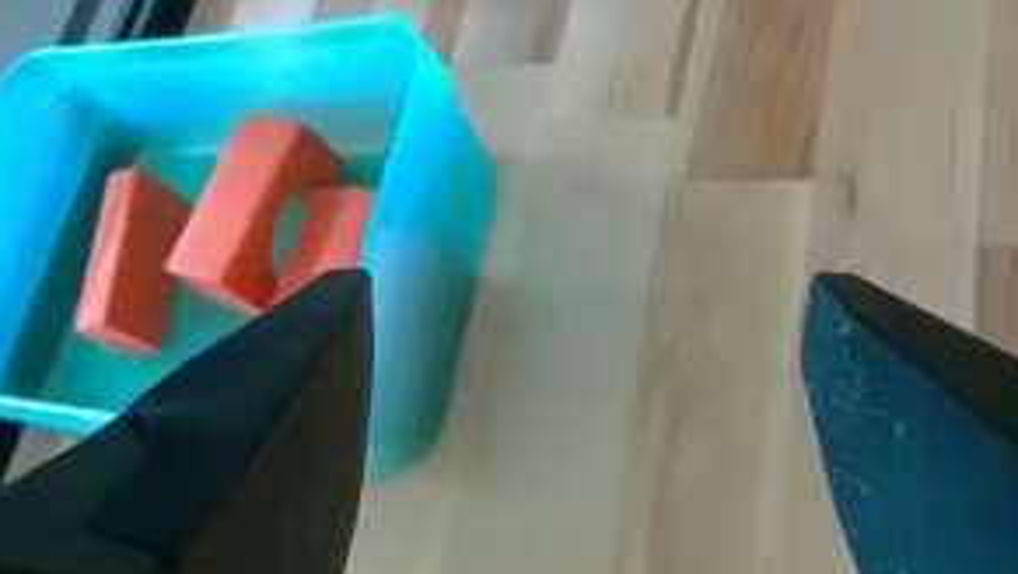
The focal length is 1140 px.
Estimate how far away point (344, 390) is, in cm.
9.1
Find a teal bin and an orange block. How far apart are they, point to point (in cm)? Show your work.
Teal bin: pixel (96, 106), depth ≈ 42.7 cm
Orange block: pixel (141, 211), depth ≈ 40.0 cm
Gap in the image plane ≈ 4.6 cm
Depth gap = 42.7 - 40.0 = 2.7 cm
Total distance = √(gap in the image plane² + depth gap²) = √(4.6² + 2.7²) = 5.3 cm
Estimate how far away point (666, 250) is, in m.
0.329
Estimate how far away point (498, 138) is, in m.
0.378
